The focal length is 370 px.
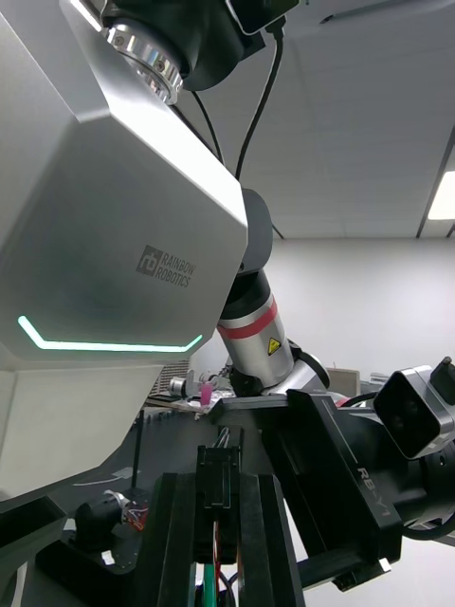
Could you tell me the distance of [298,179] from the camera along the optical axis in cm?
375.0

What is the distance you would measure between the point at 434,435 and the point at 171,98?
0.27 metres

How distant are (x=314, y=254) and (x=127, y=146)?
5.14 m

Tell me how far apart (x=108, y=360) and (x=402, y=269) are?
496.8 centimetres

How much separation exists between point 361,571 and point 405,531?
0.201ft

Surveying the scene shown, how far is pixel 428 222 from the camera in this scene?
13.708 feet

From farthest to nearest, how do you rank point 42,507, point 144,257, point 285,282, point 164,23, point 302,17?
point 285,282, point 302,17, point 42,507, point 164,23, point 144,257

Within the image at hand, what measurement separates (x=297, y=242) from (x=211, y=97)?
2.87 meters

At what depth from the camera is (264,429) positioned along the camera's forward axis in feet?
0.94

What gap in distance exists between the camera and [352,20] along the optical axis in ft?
6.63

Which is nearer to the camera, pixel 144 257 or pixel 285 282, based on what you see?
pixel 144 257

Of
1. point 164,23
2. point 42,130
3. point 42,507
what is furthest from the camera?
point 42,507

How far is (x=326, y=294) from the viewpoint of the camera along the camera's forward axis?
192.64 inches

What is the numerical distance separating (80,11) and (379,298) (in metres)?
4.88

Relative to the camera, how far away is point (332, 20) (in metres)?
2.04

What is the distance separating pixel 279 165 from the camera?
139.79 inches

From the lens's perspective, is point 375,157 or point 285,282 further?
point 285,282

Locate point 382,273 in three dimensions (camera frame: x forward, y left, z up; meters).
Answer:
(4.685, -2.019, 0.391)

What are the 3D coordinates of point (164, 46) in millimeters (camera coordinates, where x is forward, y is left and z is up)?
(239, 38, 167)

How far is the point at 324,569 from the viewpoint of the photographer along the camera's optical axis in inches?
7.67

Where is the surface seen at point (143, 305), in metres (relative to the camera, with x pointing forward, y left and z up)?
(0.226, 0.048, -0.001)

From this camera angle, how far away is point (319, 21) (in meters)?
2.06

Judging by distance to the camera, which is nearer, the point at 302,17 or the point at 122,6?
the point at 122,6
